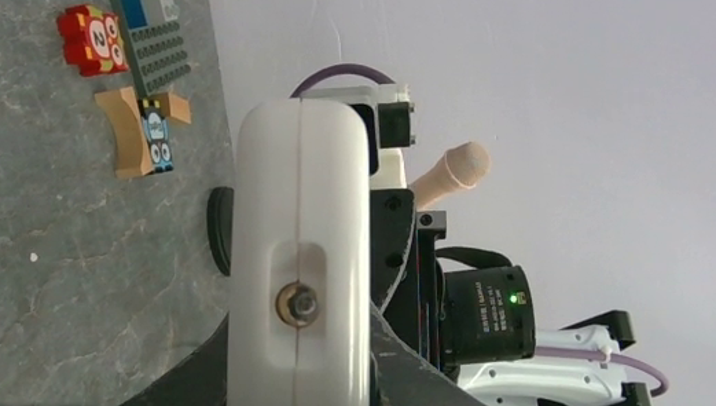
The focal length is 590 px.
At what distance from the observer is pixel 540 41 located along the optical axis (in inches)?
33.20

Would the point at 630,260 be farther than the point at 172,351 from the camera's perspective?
Yes

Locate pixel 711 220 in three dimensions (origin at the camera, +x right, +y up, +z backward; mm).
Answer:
(476, -25, -835)

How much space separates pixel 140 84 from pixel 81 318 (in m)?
0.24

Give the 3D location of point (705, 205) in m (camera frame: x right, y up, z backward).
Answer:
(0.468, -0.005, -0.835)

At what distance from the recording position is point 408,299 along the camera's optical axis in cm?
27.0

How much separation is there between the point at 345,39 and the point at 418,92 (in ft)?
0.43

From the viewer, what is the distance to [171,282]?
580 mm

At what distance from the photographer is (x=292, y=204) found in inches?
2.68

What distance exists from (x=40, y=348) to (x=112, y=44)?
259mm

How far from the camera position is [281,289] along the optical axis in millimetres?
66

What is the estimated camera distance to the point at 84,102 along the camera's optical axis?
46.7 cm

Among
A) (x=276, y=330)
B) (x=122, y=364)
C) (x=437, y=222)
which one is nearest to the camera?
(x=276, y=330)

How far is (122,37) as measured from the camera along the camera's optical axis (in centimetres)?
54.0

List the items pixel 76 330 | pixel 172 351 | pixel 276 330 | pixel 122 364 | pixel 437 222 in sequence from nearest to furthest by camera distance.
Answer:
pixel 276 330
pixel 437 222
pixel 76 330
pixel 122 364
pixel 172 351

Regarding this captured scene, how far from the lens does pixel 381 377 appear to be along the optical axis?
88 millimetres

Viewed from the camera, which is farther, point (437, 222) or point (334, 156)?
point (437, 222)

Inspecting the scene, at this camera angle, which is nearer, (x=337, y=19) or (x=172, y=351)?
(x=172, y=351)

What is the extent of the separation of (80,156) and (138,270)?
4.67 inches

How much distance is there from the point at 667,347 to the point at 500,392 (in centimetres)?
50.7

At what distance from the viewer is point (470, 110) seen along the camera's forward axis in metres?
0.86

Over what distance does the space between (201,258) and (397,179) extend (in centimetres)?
41.0

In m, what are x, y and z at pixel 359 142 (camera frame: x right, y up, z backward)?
(0.000, 0.007, -0.073)
